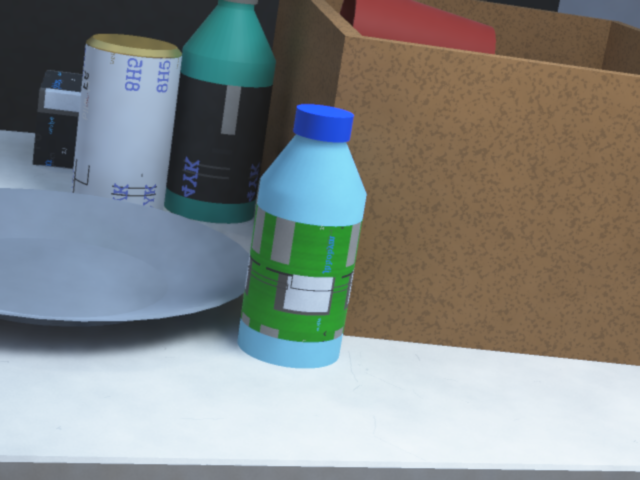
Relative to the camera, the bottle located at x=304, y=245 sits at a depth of 629 mm.
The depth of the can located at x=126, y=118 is 830 mm.
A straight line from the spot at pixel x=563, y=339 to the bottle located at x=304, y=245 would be 187 mm long.
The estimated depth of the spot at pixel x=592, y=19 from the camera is 1066 mm.
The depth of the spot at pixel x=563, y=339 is 723 mm.
